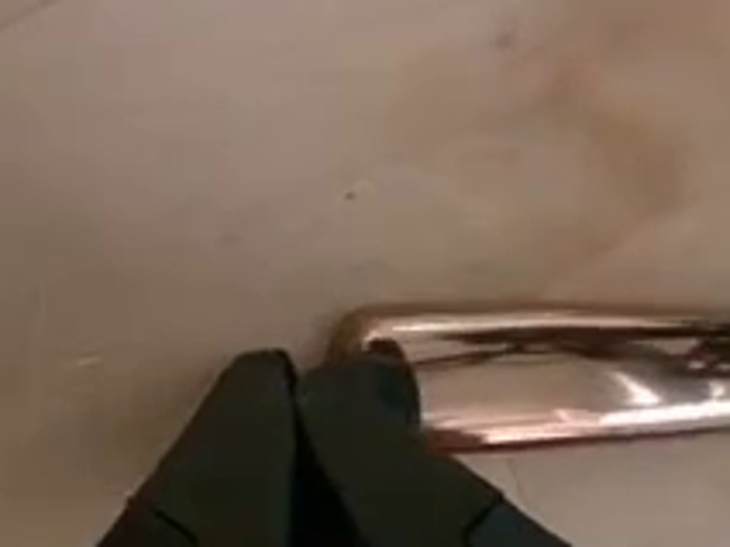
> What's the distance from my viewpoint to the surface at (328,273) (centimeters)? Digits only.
10.9
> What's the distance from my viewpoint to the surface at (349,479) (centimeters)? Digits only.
7.9
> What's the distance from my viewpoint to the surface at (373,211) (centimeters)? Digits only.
10.8
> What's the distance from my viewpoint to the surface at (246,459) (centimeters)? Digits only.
8.2
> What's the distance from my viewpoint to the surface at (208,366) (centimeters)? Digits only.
10.7
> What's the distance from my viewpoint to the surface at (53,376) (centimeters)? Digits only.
10.2
